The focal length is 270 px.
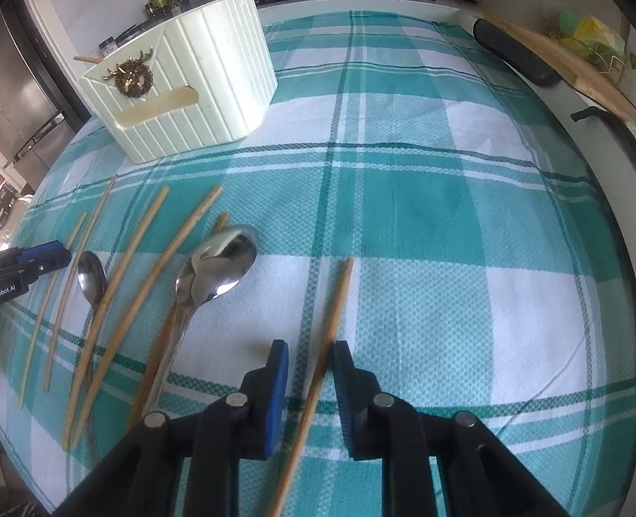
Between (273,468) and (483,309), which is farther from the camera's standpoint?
(483,309)

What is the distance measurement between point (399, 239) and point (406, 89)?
180mm

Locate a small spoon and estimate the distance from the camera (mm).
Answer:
[92,277], 147 mm

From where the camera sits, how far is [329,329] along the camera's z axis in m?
0.127

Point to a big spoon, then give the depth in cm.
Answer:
(224, 261), 14.5 cm

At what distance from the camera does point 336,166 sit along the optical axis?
17.9 centimetres

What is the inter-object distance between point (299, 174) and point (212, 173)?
72 millimetres

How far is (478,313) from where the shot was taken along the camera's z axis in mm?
120

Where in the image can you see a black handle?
[516, 54]

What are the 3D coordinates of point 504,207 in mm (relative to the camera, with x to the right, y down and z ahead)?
(124, -36, 147)

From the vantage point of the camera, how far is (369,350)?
12.0 cm

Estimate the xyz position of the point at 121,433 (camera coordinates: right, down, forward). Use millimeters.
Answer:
(-121, 106, 107)

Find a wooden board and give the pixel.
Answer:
(578, 72)

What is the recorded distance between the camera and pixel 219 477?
0.136ft

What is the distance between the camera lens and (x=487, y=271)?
0.129 m

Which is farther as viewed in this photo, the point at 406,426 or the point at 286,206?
the point at 286,206

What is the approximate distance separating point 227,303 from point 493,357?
0.144m

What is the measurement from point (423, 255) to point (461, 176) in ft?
0.239

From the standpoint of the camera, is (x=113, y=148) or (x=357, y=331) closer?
(x=357, y=331)

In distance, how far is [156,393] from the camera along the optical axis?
0.389ft

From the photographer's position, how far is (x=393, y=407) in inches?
2.88
